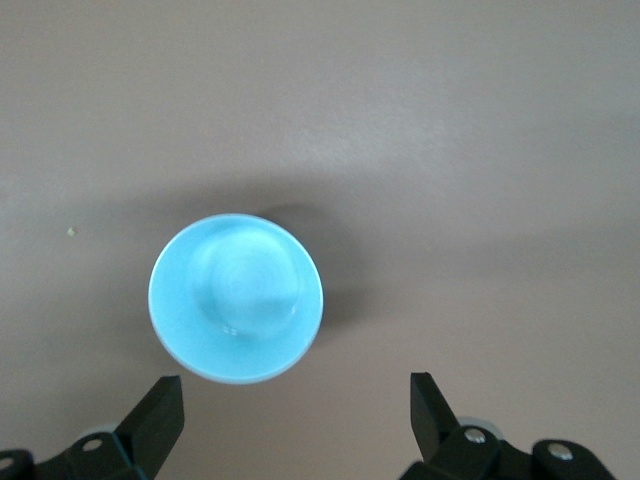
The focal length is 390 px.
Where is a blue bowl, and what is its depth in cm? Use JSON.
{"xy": [236, 287], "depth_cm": 30.8}
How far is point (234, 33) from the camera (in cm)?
28.1
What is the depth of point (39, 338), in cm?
31.0
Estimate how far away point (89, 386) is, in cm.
31.7
